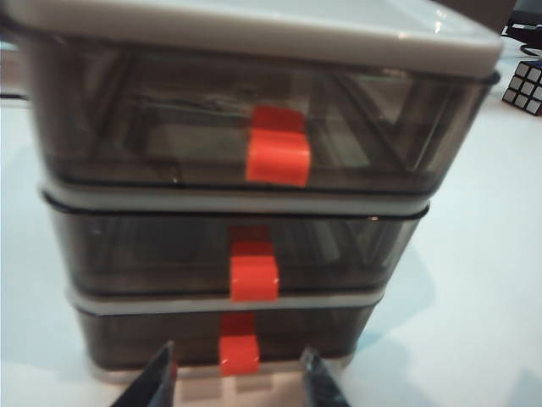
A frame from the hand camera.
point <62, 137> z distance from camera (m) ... 0.11
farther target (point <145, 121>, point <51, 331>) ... point <51, 331>
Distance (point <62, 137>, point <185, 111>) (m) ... 0.03
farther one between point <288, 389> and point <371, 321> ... point <371, 321>
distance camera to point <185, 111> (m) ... 0.11
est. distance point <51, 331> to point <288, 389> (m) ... 0.12
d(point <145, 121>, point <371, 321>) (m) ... 0.17
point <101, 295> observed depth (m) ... 0.14
